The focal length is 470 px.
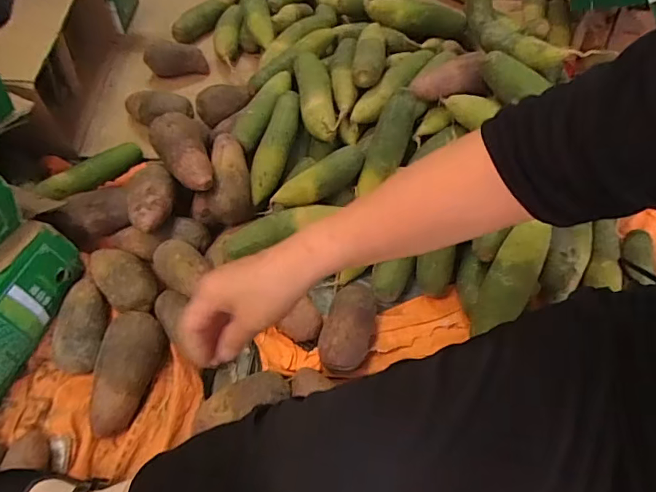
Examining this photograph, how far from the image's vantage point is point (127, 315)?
66.3cm

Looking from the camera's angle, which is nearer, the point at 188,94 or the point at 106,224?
the point at 106,224

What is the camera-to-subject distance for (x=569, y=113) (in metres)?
0.28

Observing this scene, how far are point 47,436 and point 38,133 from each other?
0.54 m

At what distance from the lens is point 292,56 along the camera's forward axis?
92.6 cm

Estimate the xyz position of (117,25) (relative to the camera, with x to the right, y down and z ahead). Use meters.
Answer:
(-0.488, -0.510, 1.092)

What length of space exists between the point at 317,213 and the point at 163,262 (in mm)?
238

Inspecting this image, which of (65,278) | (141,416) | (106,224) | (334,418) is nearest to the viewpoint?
(334,418)

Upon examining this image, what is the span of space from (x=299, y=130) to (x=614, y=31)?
807 millimetres

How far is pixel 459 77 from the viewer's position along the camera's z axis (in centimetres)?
74.7

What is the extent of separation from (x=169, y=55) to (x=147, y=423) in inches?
29.79

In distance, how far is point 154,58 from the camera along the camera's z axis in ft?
3.36

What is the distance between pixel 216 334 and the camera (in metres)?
0.40

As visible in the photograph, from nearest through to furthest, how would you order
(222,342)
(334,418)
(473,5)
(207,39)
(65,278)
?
(334,418) < (222,342) < (65,278) < (473,5) < (207,39)

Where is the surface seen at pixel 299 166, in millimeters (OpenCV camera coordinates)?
(-48, -135, 808)

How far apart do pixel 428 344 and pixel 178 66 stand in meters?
0.80

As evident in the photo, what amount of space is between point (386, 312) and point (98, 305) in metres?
0.44

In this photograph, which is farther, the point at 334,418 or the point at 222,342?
the point at 222,342

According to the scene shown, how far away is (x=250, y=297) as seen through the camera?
0.37 m

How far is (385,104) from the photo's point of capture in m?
0.80

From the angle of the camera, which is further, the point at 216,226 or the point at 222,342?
the point at 216,226

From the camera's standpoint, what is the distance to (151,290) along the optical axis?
0.72 meters

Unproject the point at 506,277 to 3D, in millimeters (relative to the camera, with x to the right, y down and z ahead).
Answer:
(245, 43, 649)
